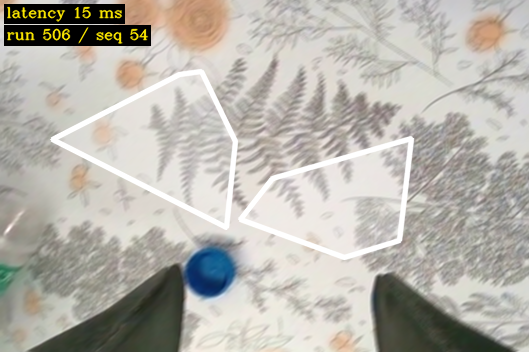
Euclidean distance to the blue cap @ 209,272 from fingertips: 21 cm
